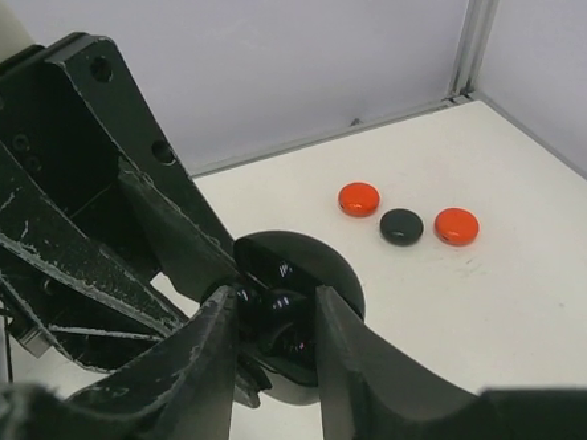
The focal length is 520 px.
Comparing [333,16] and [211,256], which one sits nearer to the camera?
[211,256]

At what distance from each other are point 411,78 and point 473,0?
0.458 ft

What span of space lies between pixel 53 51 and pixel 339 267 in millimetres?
114

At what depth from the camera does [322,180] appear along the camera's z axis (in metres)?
0.666

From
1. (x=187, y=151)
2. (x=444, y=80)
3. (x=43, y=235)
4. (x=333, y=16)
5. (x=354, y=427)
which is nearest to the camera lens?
(x=354, y=427)

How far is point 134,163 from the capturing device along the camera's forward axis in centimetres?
17.1

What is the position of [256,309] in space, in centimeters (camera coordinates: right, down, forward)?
(-1.1, 2.6, 15.0)

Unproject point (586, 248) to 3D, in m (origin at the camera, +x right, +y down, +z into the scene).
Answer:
(0.331, 0.032, 0.586)

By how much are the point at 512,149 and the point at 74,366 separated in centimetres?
60.9

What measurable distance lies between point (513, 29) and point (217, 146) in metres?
0.455

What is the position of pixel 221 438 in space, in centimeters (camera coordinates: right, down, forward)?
(-1.5, 4.6, 10.6)

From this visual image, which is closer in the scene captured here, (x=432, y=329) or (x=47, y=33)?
(x=432, y=329)

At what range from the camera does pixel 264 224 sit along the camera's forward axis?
1.995ft

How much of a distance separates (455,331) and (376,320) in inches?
3.00

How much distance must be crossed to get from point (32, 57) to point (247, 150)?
2.073 feet

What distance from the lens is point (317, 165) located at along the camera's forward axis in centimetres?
68.9

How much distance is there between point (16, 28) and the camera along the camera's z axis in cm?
16.7

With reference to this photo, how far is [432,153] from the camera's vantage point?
0.709 meters

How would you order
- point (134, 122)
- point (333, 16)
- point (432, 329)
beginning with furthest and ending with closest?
point (333, 16) → point (432, 329) → point (134, 122)

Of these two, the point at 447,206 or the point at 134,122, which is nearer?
the point at 134,122

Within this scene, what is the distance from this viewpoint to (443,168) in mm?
686

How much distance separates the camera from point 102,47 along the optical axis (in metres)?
0.166

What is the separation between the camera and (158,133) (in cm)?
17.8
